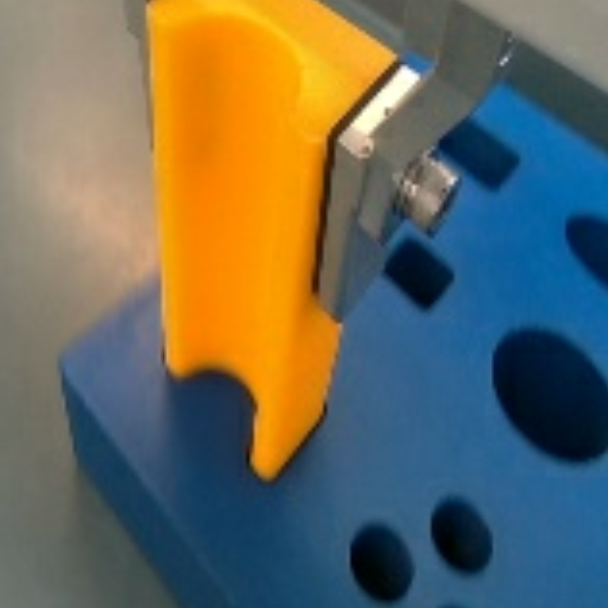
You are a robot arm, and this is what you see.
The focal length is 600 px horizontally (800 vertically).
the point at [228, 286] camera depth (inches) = 6.7
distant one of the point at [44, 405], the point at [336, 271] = point at [44, 405]
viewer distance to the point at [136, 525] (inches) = 8.0
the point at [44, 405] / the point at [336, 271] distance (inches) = 6.3
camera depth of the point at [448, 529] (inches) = 7.8
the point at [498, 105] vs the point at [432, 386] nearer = point at [432, 386]
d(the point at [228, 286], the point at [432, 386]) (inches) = 3.2
